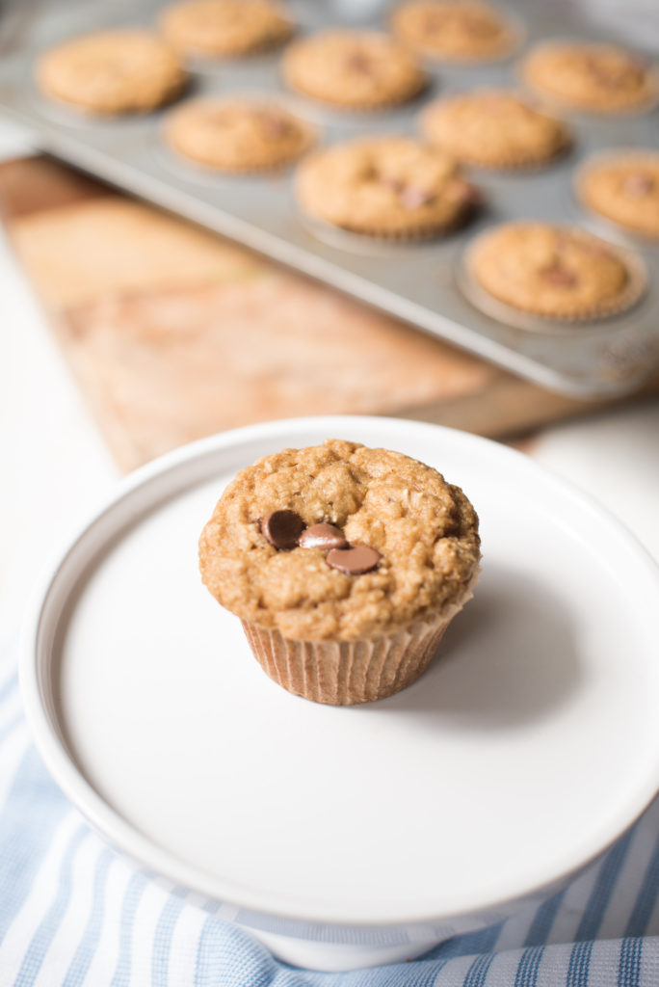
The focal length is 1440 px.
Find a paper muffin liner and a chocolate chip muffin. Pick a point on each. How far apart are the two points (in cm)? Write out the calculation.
Paper muffin liner: pixel (352, 659), depth ≈ 37.9 cm
Chocolate chip muffin: pixel (341, 566), depth ≈ 37.9 cm
Offset across the image ≈ 2.5 cm
Depth offset = 37.9 - 37.9 = 0.0 cm
Total distance = sqrt(offset across the image^2 + depth offset^2) = sqrt(2.5^2 + 0.0^2) = 2.5 cm
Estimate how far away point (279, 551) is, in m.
0.389
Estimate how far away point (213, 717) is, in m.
0.382
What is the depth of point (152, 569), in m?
0.416
